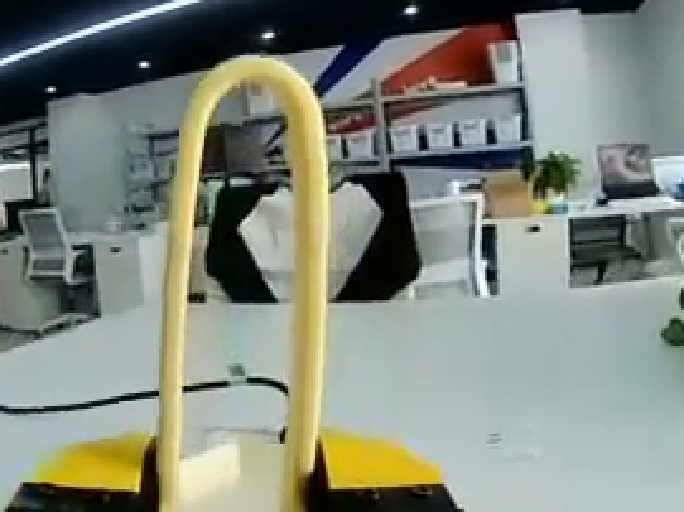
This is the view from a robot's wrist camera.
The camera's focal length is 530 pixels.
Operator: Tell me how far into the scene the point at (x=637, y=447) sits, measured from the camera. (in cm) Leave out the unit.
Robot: 36.3
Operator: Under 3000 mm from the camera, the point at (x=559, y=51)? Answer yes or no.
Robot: no
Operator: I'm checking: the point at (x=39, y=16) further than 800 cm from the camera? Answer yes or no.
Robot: no
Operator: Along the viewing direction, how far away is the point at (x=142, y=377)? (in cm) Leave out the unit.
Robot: 63.0
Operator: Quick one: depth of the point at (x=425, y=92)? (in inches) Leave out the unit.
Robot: 186.3
